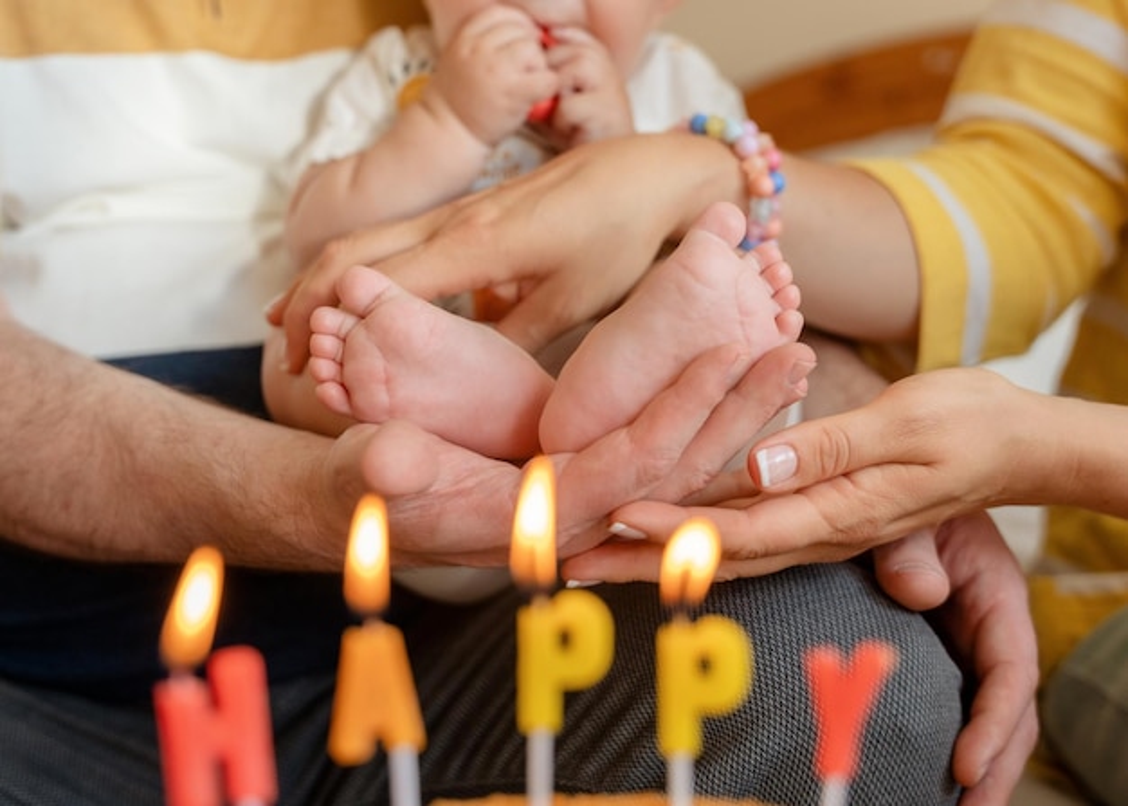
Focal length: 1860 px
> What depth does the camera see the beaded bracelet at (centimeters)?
71 cm.
